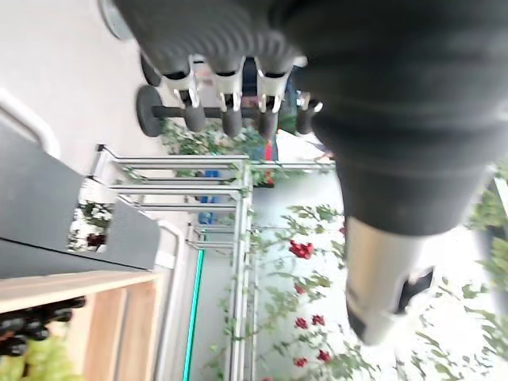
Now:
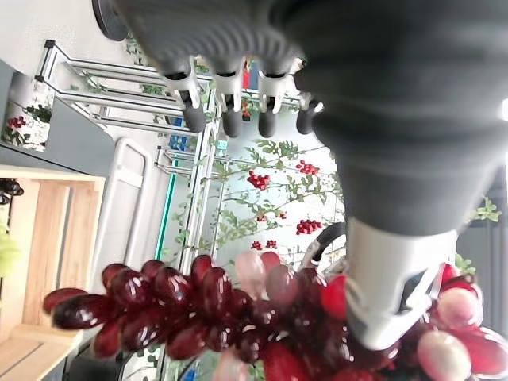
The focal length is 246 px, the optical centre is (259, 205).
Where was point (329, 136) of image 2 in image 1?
on the gripper
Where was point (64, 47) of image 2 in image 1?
[112, 148]
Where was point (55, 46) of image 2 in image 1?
[105, 149]
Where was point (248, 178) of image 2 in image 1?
[290, 248]
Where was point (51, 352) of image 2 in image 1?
out of view
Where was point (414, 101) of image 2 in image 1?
on the gripper
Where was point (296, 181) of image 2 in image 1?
[343, 246]
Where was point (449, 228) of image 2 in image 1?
on the gripper
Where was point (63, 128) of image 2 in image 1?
[120, 225]
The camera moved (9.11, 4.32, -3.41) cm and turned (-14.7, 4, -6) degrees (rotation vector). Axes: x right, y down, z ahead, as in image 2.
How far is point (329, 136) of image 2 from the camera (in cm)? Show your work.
Match in image 1: it moves with the camera, so can't triangulate
Depth by eye: about 6.5 cm
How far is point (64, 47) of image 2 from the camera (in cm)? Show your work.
Match in image 1: (112, 148)
Lens distortion: small
With the camera's turn undone = (112, 148) rotated by (14.7, -4, 6) degrees = (81, 51)
Parallax in x = 81 - 64 = 17 px
Pixels from centre = 81 - 259 = -178 px
Depth = (focal length * move right - pixels from centre * move ahead) / parallax = (246 * 9.11 - (-178) * (-3.41)) / 17 = (2241.06 - 606.98) / 17 = 1634.08 / 17 = 96.1 cm
